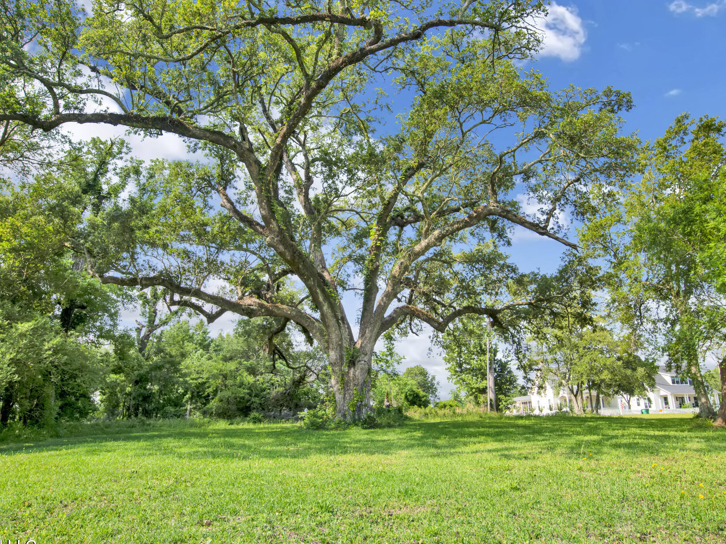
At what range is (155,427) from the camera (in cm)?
1825

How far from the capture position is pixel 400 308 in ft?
57.9

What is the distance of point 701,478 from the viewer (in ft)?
19.6

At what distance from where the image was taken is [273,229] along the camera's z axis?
13.7 meters

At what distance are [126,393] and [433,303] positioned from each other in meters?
18.0

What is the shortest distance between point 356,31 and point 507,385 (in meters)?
35.2

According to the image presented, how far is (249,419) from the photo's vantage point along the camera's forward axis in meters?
23.6

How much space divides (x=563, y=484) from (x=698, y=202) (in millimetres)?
13421

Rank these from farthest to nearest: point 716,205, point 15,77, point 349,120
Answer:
1. point 349,120
2. point 716,205
3. point 15,77

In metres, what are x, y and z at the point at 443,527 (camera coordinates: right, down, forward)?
(0.76, 2.41, 4.01)

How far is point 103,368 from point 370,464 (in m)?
13.6

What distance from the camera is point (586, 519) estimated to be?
4.28m

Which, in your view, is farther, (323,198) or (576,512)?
(323,198)

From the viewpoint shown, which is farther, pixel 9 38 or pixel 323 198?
pixel 323 198

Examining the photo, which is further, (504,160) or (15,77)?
(504,160)

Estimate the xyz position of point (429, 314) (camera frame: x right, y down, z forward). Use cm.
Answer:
(279, 179, 1786)

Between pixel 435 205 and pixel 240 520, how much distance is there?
14607 mm

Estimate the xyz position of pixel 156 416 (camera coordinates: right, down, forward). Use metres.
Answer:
(-11.79, 8.30, 24.43)

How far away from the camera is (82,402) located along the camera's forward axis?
19.0m

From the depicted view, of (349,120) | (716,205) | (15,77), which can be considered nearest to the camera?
(15,77)

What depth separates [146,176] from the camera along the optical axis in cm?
2482

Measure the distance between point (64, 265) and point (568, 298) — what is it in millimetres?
20042

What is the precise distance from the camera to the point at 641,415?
39.7 metres
